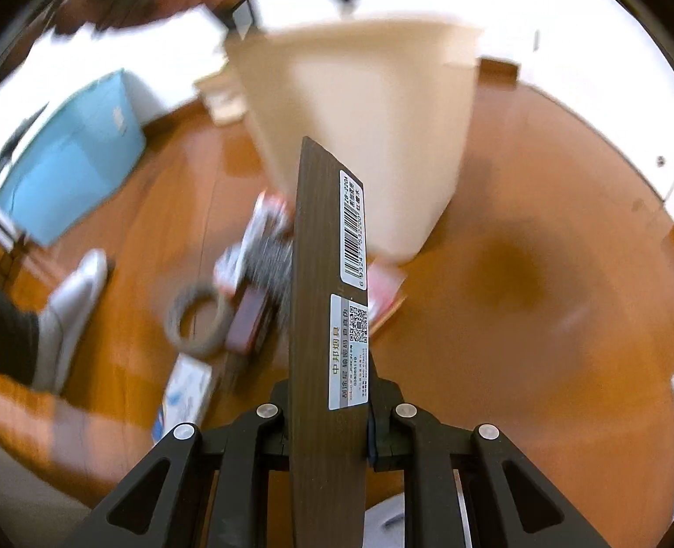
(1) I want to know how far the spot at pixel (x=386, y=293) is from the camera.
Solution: approx. 0.257 meters
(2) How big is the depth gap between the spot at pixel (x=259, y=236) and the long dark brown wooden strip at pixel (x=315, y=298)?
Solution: approx. 0.255 meters
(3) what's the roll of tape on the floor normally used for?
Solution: it's used for sticking or sealing things together.
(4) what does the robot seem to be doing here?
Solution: clearing items off the floor
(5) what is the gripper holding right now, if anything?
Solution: it's holding a long dark brown strip with white labels on it.
